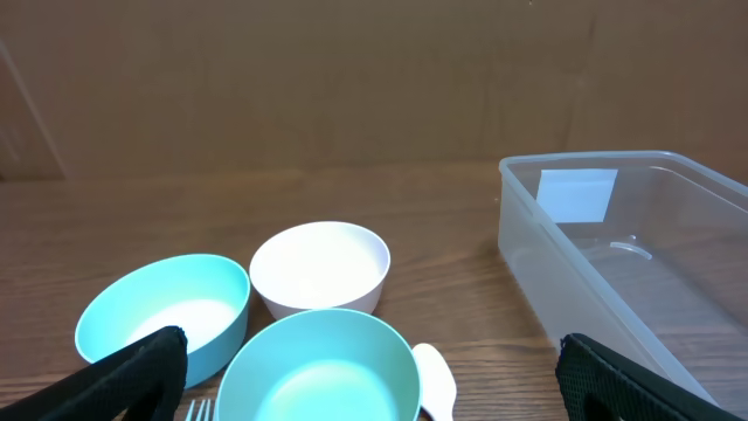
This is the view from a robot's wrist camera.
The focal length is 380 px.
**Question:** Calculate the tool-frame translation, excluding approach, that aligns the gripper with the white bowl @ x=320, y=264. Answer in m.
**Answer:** Left by 0.055 m, down by 0.148 m.

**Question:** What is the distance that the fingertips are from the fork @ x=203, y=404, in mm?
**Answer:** 229 mm.

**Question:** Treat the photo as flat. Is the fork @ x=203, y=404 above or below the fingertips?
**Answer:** Below.

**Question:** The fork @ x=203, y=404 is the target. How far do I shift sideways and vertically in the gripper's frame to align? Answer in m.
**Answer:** Left by 0.119 m, down by 0.164 m.

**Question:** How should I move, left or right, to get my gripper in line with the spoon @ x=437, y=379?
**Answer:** Right.

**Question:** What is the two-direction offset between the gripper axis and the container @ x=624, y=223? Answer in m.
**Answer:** Right by 0.276 m, down by 0.123 m.

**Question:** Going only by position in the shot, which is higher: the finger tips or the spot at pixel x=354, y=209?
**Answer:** The spot at pixel x=354, y=209.

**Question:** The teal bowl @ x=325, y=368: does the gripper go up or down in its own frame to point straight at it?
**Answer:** Down.

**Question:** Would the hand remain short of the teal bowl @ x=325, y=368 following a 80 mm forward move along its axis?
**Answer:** Yep.

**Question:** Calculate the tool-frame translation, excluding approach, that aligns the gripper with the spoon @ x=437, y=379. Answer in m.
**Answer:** Right by 0.046 m, down by 0.155 m.

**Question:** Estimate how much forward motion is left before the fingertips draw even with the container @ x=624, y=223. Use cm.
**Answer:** 29.8 cm.

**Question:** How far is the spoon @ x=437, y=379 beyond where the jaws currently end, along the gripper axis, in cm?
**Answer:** 12.0 cm.

